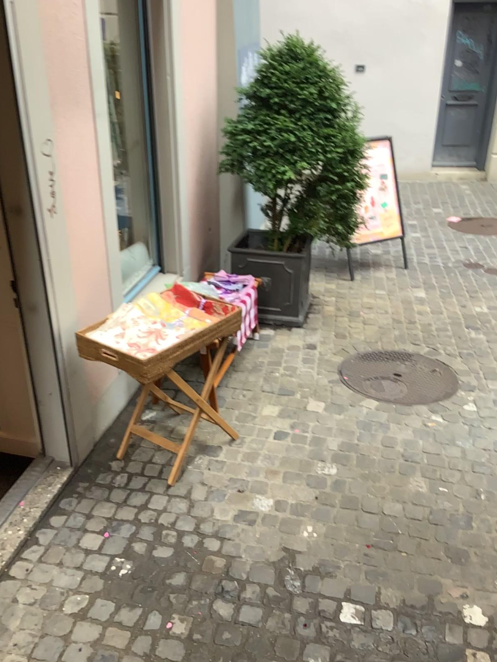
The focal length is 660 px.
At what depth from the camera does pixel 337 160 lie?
4392 mm

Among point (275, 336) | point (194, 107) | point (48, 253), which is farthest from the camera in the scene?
point (275, 336)

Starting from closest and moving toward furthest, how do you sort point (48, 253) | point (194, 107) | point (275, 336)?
point (48, 253) < point (194, 107) < point (275, 336)

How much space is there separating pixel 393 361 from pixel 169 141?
200 centimetres

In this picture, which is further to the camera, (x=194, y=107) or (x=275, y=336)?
(x=275, y=336)

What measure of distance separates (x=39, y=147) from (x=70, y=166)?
0.60ft

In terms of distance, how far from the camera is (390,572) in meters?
2.71

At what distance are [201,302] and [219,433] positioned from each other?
70 centimetres

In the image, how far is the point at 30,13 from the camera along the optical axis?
7.76 feet

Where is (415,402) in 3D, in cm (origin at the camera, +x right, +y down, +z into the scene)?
(98, 42, 391)

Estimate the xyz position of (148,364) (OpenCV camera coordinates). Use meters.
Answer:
(-0.43, 0.14, 2.81)

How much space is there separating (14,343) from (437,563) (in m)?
2.15

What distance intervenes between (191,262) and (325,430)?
63.1 inches

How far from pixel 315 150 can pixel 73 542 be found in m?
2.74

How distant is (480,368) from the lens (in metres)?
4.33

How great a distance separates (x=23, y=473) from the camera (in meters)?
3.22

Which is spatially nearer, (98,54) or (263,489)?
(98,54)

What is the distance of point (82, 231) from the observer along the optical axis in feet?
9.57

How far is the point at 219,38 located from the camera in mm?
4584

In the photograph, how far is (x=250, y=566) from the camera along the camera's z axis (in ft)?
8.99

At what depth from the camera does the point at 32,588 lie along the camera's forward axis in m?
2.61

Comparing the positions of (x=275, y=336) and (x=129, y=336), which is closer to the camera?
(x=129, y=336)

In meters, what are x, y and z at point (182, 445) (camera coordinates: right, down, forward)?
(-0.32, 0.55, 3.20)
